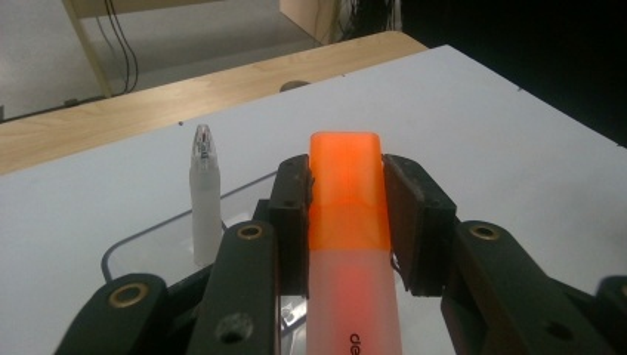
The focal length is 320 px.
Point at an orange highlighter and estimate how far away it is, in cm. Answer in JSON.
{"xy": [348, 222], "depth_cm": 8.4}
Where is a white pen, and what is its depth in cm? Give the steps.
Pixel: (204, 195)
Endpoints: (191, 196), (219, 194)
Apparent span = √((219 - 191)² + (196 - 194)²) = 28 px
Real span ≈ 1.0 cm
Depth = focal length · real span / apparent span = 320 · 1.0 / 28 = 11.4 cm
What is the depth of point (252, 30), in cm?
196.1
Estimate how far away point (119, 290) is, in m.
0.06
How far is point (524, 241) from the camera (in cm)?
25.9
